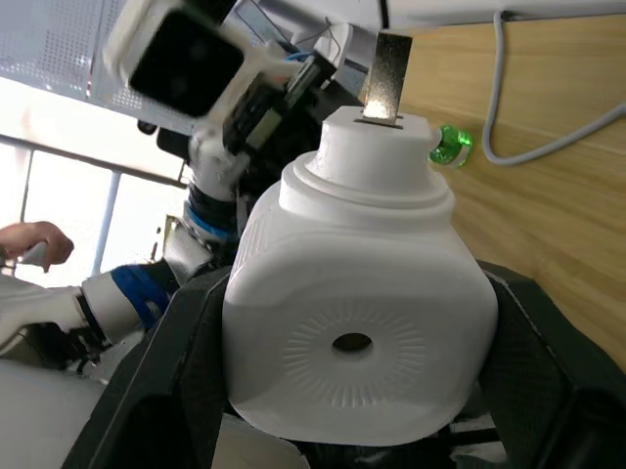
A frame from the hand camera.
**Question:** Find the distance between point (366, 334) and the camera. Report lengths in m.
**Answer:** 0.079 meters

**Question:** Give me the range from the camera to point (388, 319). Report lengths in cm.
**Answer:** 7.7 centimeters

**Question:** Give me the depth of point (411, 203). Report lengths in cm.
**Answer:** 7.5 centimeters

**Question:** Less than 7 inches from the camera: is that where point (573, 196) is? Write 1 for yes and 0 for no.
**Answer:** 0

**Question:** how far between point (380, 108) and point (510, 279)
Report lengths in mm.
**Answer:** 46 millimeters

